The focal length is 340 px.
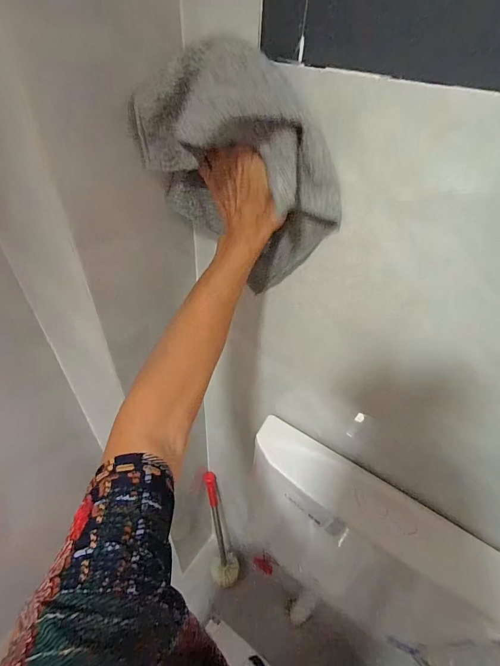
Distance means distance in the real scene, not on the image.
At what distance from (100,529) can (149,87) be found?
32.8 centimetres

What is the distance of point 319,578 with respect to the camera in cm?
95.6

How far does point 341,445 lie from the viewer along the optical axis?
1.628 feet

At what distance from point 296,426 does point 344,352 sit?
187mm

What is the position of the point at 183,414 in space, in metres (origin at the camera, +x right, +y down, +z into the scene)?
(-0.056, 0.069, 0.292)

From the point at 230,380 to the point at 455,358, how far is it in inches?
13.56

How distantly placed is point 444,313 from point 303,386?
0.710 ft

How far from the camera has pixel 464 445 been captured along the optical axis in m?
0.38

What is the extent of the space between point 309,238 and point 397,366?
0.17 metres

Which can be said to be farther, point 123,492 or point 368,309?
point 368,309

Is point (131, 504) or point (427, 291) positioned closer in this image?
point (131, 504)

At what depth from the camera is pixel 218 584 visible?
1.09 metres

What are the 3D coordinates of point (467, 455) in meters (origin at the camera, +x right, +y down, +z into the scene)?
(0.242, 0.137, 0.384)

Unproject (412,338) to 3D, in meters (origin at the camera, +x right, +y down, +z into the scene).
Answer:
(0.160, 0.005, 0.338)

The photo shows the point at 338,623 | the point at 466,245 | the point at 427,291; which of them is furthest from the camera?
the point at 338,623

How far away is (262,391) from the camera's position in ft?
1.75

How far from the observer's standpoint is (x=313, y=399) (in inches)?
18.98

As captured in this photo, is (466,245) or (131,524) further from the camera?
(466,245)

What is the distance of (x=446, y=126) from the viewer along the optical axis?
0.23 metres

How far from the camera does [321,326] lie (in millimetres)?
392

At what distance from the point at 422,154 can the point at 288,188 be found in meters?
0.10

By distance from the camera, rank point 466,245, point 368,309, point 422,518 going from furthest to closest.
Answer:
point 422,518
point 368,309
point 466,245

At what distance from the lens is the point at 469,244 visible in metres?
0.26
